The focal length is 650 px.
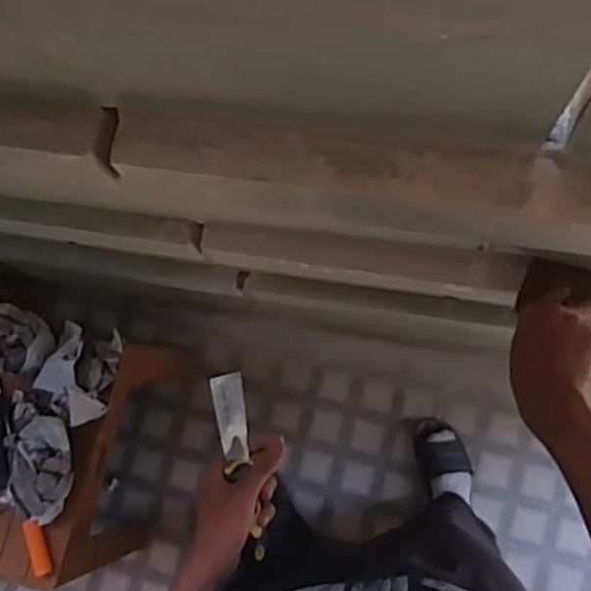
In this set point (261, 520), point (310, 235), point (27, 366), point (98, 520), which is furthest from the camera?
point (98, 520)

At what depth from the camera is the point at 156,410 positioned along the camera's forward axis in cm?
160.7

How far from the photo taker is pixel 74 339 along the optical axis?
3.589 feet

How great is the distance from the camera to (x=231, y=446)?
640 mm

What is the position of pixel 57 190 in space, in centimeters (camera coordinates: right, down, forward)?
(-29.5, -13.0, 80.2)

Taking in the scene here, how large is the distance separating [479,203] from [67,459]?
85.8 centimetres

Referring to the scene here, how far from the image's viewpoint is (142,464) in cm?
157.5

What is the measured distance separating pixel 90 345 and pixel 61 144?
649 mm

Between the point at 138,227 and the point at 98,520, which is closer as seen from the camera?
the point at 138,227

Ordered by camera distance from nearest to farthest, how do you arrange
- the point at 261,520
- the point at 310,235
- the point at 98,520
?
the point at 261,520 < the point at 310,235 < the point at 98,520

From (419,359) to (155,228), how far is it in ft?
3.005

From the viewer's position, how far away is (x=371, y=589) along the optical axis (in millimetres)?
476

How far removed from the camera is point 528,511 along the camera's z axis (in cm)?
149.0

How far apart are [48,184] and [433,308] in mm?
584

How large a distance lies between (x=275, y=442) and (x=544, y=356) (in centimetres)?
27.0

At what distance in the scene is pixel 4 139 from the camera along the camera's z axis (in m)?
0.547

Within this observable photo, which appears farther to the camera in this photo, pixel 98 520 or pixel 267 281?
pixel 98 520

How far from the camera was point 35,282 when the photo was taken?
158.8cm

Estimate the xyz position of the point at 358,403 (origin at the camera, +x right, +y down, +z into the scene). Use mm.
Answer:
(151, 262, 1562)

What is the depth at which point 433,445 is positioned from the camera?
1.489 meters

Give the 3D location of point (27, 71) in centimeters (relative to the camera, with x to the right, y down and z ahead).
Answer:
(-19.8, -16.5, 48.3)

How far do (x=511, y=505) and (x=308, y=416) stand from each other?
0.516 m
